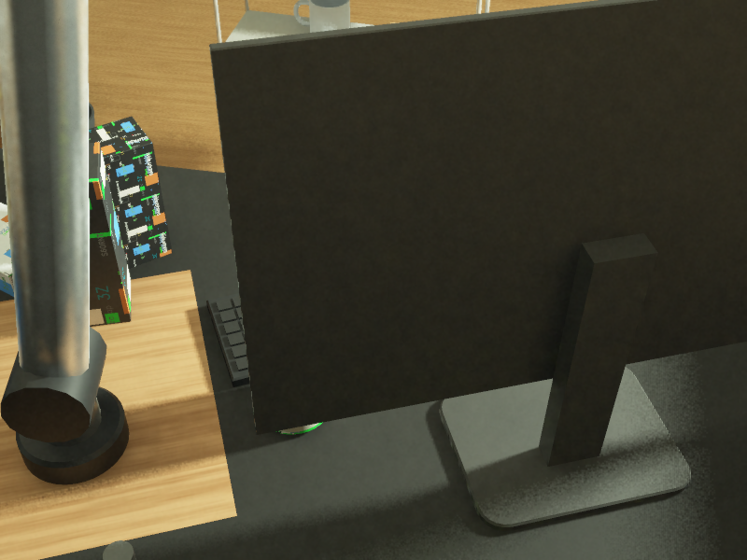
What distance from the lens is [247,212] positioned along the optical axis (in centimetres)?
66.1

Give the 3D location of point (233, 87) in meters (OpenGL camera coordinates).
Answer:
(-0.088, 0.121, -0.592)

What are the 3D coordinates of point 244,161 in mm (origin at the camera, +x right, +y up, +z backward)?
(-86, 80, -632)

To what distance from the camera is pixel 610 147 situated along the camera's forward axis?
70.4 centimetres

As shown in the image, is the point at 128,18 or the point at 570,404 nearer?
the point at 570,404

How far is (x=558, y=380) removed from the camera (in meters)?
0.864

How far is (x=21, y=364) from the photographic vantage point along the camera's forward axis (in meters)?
0.854

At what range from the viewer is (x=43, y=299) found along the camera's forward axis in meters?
0.777

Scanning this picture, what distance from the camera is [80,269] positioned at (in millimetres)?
777

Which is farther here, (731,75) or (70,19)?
(731,75)

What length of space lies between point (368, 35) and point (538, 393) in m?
0.523

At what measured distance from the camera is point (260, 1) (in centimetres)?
346.3

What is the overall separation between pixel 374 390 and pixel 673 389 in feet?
1.231

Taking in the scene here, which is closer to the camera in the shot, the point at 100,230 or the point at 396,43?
the point at 396,43

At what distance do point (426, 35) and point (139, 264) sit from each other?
25.71 inches

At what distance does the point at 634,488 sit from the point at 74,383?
1.761 ft

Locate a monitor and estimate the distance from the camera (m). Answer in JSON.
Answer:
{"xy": [493, 232], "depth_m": 0.734}

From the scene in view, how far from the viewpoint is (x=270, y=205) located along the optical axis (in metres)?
0.662
